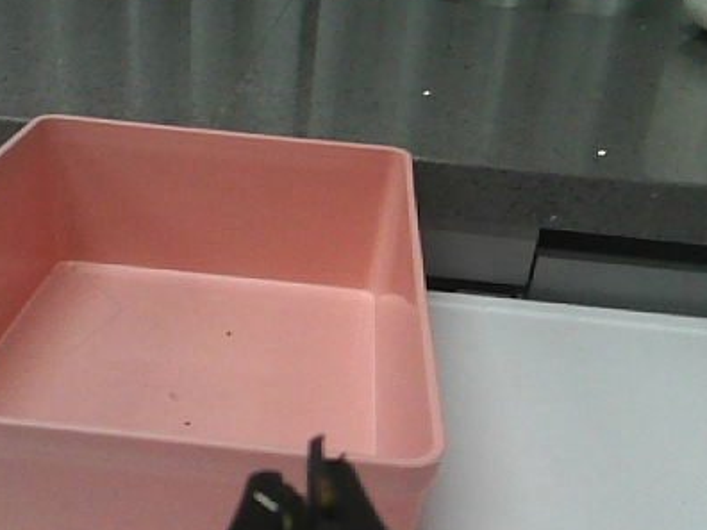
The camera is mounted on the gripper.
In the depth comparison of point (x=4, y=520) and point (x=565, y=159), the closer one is point (x=4, y=520).
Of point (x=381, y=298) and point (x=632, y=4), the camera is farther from point (x=632, y=4).
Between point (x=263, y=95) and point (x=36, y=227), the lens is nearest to point (x=36, y=227).
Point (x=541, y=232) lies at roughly sixty-one centimetres from the camera.
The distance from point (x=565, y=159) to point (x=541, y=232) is five centimetres.
